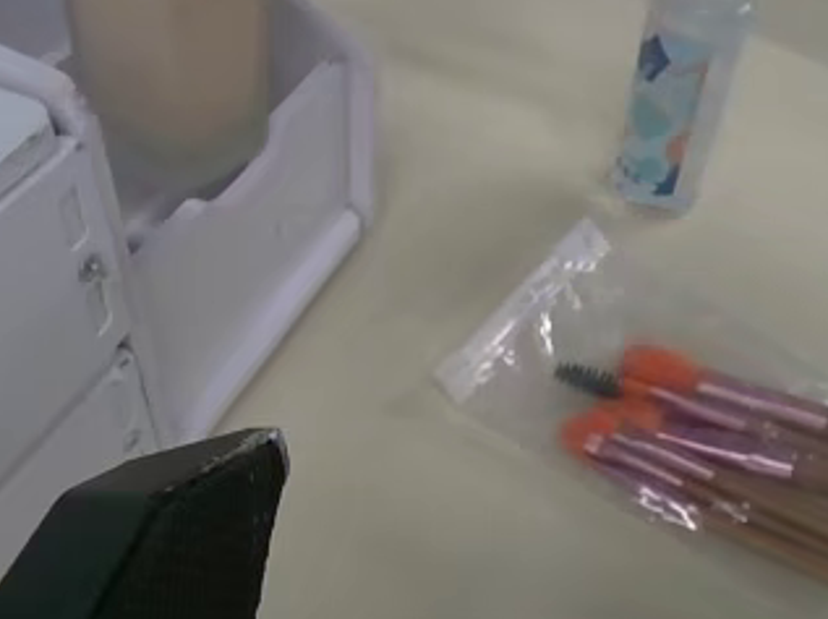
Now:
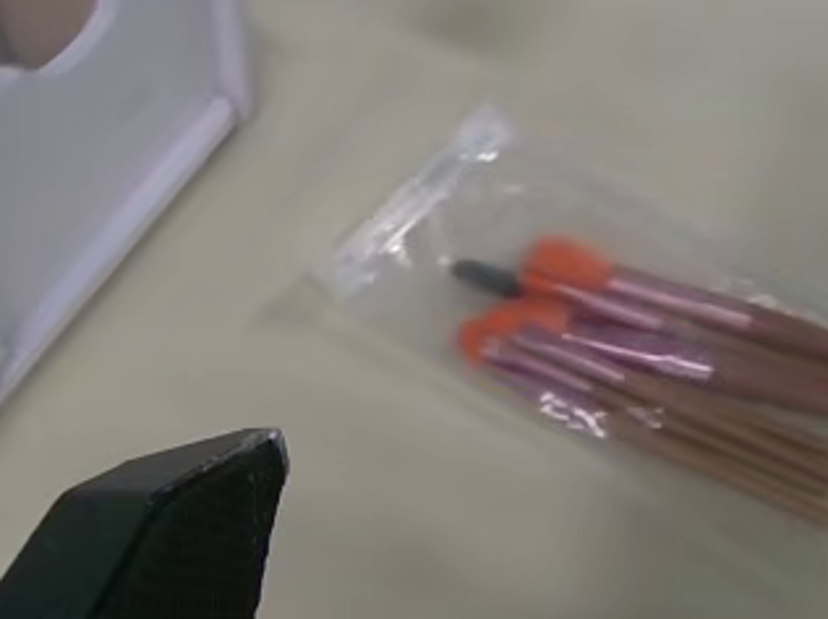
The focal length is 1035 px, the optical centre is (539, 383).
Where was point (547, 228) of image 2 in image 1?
[639, 332]
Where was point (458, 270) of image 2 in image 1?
[562, 373]
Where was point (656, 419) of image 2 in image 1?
[743, 513]
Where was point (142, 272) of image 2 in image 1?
[279, 368]
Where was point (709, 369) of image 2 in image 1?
[790, 467]
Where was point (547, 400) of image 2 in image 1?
[644, 494]
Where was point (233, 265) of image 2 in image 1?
[359, 362]
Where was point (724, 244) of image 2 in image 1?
[801, 348]
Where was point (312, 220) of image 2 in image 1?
[427, 321]
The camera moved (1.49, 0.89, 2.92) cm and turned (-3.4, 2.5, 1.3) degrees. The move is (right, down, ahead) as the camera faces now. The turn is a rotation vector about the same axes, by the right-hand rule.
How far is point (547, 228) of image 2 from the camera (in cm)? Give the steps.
Same point in image 1: (639, 332)
Lens distortion: small
With the camera's turn undone = (639, 332) rotated by (3.4, -2.5, -1.3) degrees = (592, 269)
Shift in x = 592 - 547 = 45 px
Pixels from centre = 592 - 539 = 53 px
Depth = (focal length * move right - pixels from centre * move ahead) / shift = (1035 * 1.49 - 53 * 2.92) / 45 = (1542.15 - 154.76) / 45 = 1387.39 / 45 = 30.8 cm
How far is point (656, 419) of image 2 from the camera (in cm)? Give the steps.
Same point in image 1: (743, 513)
Lens distortion: small
With the camera's turn undone = (743, 513) rotated by (3.4, -2.5, -1.3) degrees = (698, 446)
Shift in x = 698 - 656 = 42 px
Pixels from centre = 698 - 539 = 159 px
Depth = (focal length * move right - pixels from centre * move ahead) / shift = (1035 * 1.49 - 159 * 2.92) / 42 = (1542.15 - 464.28) / 42 = 1077.87 / 42 = 25.7 cm
